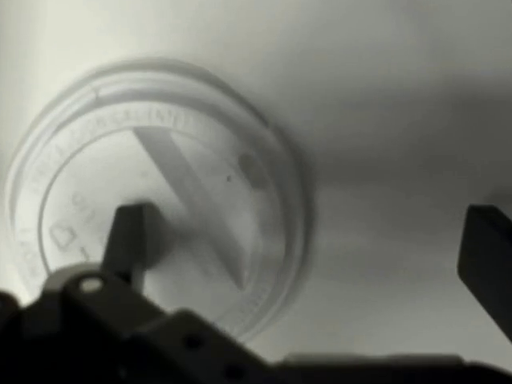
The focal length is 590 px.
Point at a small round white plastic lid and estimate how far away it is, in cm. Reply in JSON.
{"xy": [148, 136], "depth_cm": 16.3}
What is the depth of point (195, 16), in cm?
16.8
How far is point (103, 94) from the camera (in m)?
0.170
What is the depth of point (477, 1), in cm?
16.6
